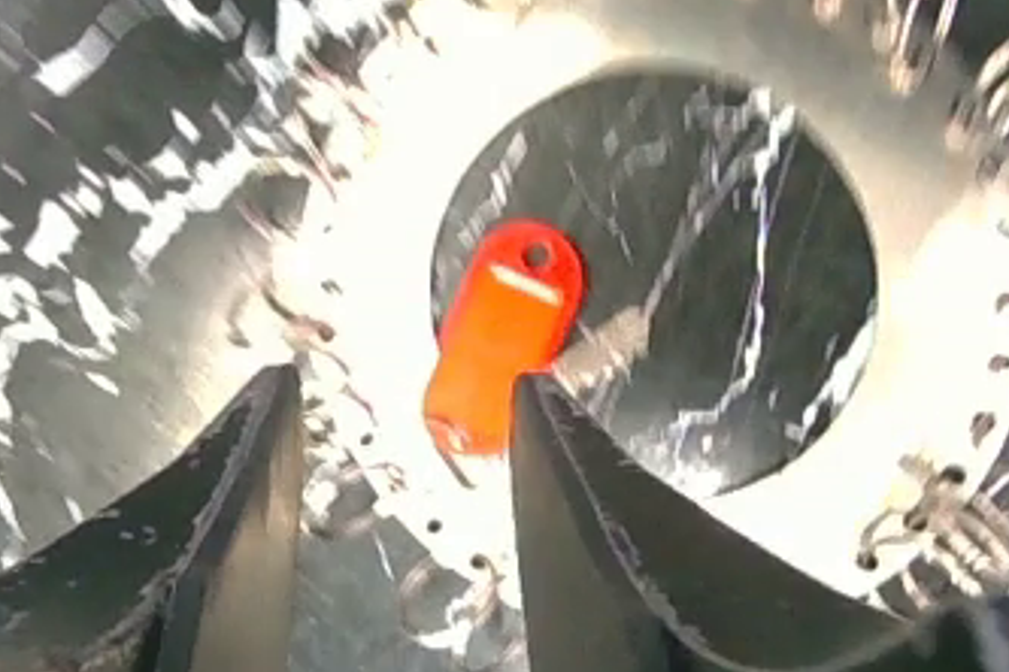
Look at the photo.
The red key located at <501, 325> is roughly 2.4 cm across.
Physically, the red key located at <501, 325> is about 5.3 cm in length.
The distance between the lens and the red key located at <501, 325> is 23.5 cm.
